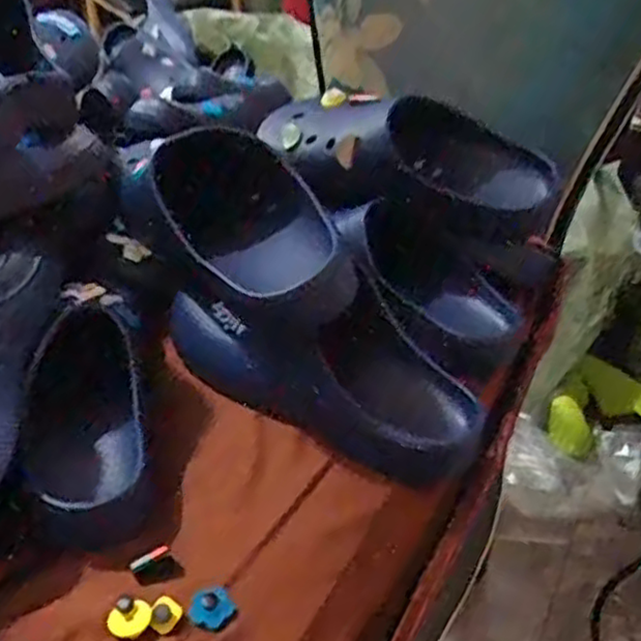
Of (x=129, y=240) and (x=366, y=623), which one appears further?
(x=129, y=240)

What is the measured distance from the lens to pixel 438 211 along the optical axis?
2.229ft

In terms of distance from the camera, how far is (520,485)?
1.33 m

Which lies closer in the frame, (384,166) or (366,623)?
(366,623)

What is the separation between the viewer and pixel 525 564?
120.4 centimetres

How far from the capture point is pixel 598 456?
53.98 inches

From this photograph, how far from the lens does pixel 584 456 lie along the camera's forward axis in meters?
1.38

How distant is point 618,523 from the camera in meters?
1.28

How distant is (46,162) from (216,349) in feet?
0.71

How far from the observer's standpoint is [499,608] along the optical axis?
3.677ft

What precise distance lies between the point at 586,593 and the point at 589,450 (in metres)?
0.31

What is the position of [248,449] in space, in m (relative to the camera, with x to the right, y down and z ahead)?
(-0.055, 0.099, 0.552)

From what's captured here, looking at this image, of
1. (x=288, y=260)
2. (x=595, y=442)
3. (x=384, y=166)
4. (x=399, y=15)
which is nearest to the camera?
(x=288, y=260)

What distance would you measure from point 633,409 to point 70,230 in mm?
1155

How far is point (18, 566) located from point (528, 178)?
50.8cm

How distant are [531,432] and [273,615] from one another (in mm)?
1060

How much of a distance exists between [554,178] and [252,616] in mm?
456

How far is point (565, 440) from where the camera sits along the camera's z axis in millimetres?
1382

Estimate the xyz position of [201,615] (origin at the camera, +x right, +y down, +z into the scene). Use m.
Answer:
(-0.071, 0.175, 0.423)

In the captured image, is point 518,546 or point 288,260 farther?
point 518,546

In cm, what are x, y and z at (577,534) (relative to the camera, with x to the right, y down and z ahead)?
(45.4, 37.9, 125.7)

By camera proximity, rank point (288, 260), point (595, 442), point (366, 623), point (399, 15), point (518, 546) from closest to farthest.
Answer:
1. point (366, 623)
2. point (288, 260)
3. point (399, 15)
4. point (518, 546)
5. point (595, 442)

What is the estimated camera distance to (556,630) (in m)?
1.09
